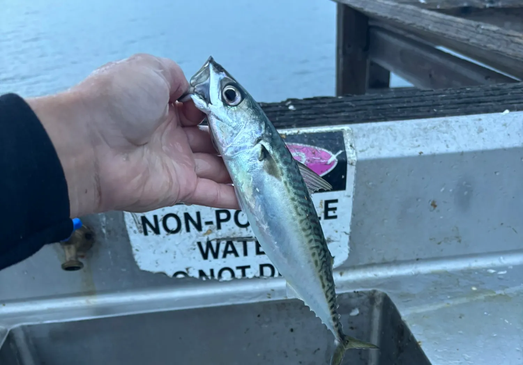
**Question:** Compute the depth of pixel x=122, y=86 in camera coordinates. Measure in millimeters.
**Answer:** approximately 501 millimetres

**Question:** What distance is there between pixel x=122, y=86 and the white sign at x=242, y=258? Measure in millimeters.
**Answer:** approximately 247 millimetres

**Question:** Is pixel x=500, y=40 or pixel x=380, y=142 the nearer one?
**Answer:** pixel x=380, y=142

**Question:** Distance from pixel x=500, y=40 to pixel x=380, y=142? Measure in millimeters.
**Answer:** approximately 350 millimetres

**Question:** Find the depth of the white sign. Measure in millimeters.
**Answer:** approximately 658 millimetres

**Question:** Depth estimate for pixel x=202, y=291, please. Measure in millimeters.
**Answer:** approximately 669 millimetres

